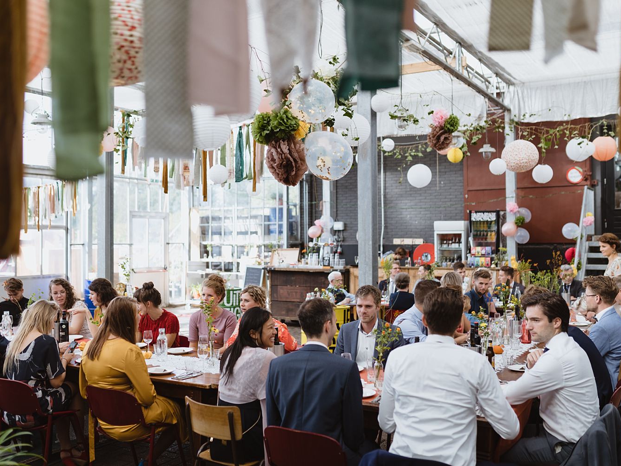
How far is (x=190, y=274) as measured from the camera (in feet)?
53.6

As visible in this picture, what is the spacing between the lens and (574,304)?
7038mm

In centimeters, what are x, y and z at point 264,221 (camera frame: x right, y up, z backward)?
(-130, 32, -1624)

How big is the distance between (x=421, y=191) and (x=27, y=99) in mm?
9787

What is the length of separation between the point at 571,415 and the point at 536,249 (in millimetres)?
11004

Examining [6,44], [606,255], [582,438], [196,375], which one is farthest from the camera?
[606,255]

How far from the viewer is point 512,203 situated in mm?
12246

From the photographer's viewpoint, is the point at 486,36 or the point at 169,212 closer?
the point at 486,36

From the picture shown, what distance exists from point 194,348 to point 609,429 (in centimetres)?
343

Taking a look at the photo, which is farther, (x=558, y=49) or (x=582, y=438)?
(x=582, y=438)

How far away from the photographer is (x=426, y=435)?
250 cm

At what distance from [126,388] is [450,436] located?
223 cm

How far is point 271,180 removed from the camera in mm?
16238

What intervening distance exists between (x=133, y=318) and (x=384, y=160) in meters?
12.3

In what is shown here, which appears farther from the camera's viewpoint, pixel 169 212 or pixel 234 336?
pixel 169 212

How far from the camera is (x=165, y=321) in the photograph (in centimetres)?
539

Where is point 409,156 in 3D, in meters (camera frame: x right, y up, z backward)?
(1.93, 1.50, -11.34)

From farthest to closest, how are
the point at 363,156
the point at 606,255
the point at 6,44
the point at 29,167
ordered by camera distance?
the point at 29,167 → the point at 606,255 → the point at 363,156 → the point at 6,44

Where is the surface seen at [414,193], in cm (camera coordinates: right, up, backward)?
(272, 104, -1521)

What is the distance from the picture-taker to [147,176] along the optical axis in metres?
15.3

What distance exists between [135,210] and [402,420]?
13.3 m

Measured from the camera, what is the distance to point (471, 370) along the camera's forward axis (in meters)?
2.48

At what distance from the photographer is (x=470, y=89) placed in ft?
38.3
